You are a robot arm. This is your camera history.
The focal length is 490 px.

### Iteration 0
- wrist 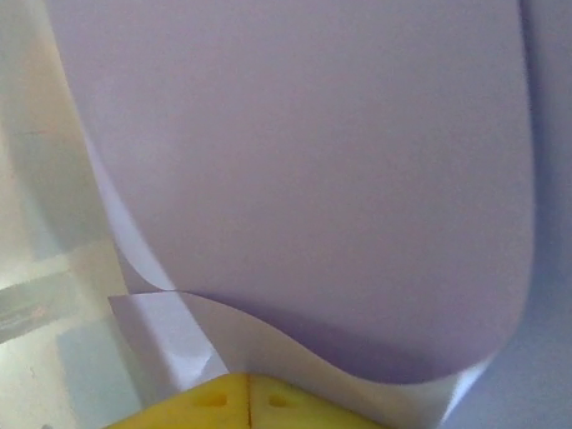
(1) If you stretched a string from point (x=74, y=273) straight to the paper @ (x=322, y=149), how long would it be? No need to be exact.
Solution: As the crow flies, point (x=74, y=273) to the paper @ (x=322, y=149) is 5in.
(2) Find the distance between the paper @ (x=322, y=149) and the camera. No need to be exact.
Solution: The distance between the lens and the paper @ (x=322, y=149) is 3in.
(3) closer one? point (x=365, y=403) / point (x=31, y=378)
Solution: Comparing point (x=365, y=403) and point (x=31, y=378), the smaller distance from the camera belongs to point (x=365, y=403).

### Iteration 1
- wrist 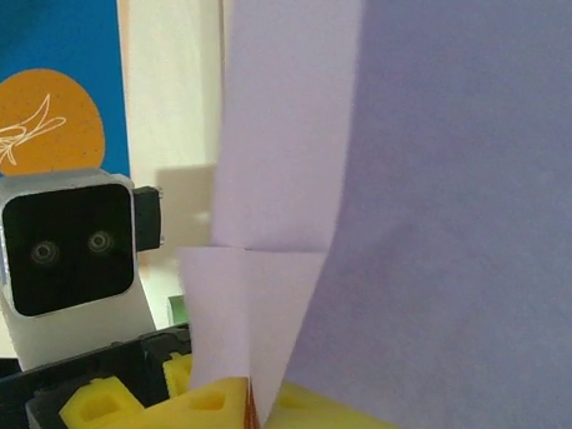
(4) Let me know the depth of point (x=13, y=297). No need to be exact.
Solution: The distance from the camera to point (x=13, y=297) is 6in.
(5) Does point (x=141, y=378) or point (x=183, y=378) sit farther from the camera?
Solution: As for point (x=141, y=378) and point (x=183, y=378), the farther away is point (x=141, y=378).

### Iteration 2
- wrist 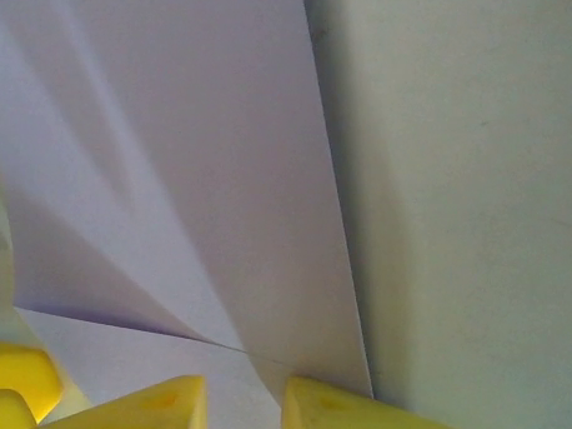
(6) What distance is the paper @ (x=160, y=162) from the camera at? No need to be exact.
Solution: By my estimate, the paper @ (x=160, y=162) is 4in from the camera.
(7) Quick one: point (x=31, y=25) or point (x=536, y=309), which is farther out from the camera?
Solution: Comparing how far point (x=536, y=309) and point (x=31, y=25) are from the camera, the farther is point (x=31, y=25).

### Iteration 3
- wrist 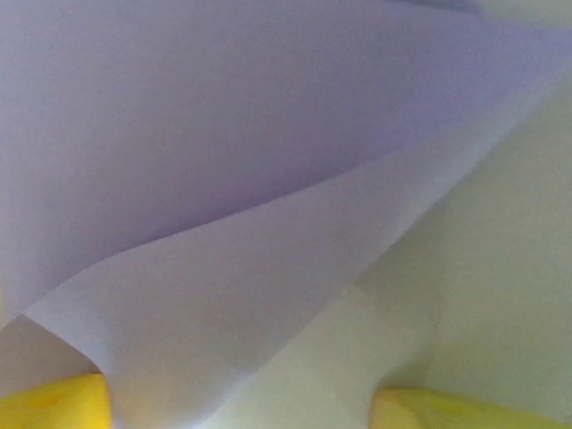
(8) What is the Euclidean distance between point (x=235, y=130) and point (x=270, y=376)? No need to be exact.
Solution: Measured point to point, point (x=235, y=130) and point (x=270, y=376) are 2in apart.
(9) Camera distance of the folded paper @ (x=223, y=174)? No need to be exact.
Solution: The distance between the lens and the folded paper @ (x=223, y=174) is 3in.
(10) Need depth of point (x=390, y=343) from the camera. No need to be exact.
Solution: In camera coordinates, point (x=390, y=343) has a depth of 3in.
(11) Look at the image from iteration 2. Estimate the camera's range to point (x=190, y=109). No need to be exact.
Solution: Looking through the camera, point (x=190, y=109) is about 3in away.
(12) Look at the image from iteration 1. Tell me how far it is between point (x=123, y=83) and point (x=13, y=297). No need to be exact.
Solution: Point (x=123, y=83) and point (x=13, y=297) are 22in apart.
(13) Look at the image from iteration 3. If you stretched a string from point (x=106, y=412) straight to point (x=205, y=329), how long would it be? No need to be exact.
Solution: The distance of point (x=106, y=412) from point (x=205, y=329) is about 1in.
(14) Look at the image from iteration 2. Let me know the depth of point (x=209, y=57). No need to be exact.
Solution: Seen from the camera, point (x=209, y=57) lies at a depth of 3in.
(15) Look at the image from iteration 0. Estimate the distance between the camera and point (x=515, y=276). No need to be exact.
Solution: Relative to the camera, point (x=515, y=276) sits at a depth of 2in.
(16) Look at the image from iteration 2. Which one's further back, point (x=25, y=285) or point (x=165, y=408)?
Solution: Between point (x=165, y=408) and point (x=25, y=285), the one that lies farther from the camera is point (x=25, y=285).
